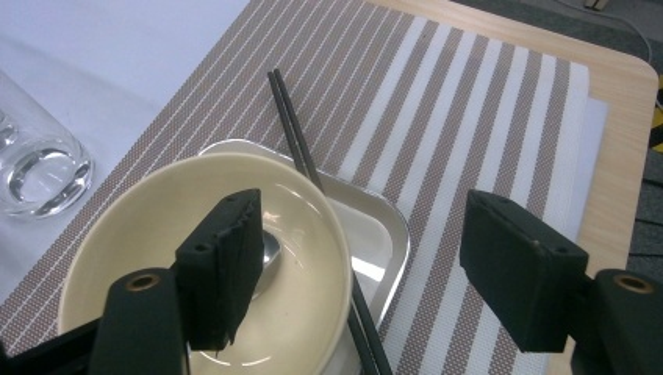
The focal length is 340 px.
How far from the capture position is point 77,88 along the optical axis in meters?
0.283

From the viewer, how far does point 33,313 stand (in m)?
0.204

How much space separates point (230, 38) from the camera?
30.2 centimetres

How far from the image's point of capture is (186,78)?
0.282 metres

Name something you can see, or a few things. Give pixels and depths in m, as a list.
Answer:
- bowl (158, 258): 0.180 m

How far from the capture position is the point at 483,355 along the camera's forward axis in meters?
0.187

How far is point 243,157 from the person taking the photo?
6.58 inches

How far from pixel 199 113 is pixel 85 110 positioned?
0.096 meters

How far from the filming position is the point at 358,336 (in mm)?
176

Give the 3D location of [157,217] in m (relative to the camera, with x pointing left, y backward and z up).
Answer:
(0.089, -0.173, -0.015)

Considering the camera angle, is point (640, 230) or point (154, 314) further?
point (640, 230)

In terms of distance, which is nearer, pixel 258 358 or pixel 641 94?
pixel 258 358

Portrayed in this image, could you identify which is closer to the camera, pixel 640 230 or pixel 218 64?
pixel 218 64

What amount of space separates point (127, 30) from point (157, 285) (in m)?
0.335

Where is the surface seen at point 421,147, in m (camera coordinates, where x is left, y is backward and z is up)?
(-0.065, -0.246, 0.029)

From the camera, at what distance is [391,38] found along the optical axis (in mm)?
295

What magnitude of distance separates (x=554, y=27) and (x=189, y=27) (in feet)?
4.361

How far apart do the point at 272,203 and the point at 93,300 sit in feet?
0.304
